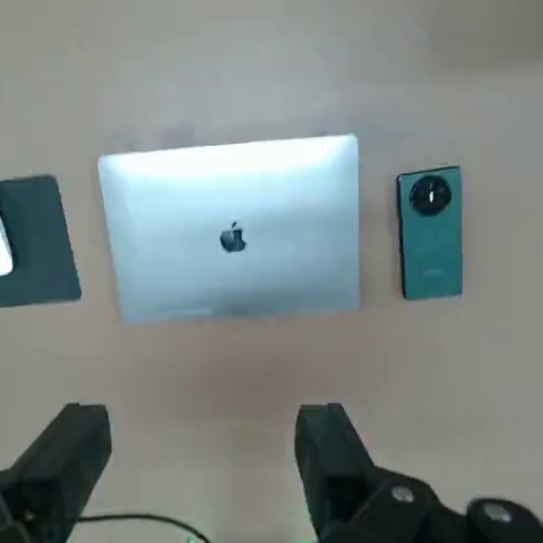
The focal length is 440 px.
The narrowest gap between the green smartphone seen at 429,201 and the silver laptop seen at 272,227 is 4.5 centimeters.
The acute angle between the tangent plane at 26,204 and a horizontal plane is 0°.
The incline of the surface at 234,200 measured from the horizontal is 0°.
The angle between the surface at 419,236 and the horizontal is 1°.
